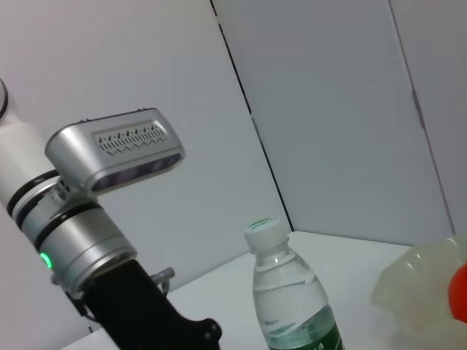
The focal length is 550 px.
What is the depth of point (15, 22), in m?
0.821
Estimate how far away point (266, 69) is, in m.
0.892
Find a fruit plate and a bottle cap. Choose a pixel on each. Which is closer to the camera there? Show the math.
Fruit plate: pixel (411, 289), depth ~ 56.0 cm
Bottle cap: pixel (266, 233), depth ~ 42.1 cm
Comparison: 42.1 < 56.0
Closer to the camera: bottle cap
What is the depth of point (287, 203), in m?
1.024
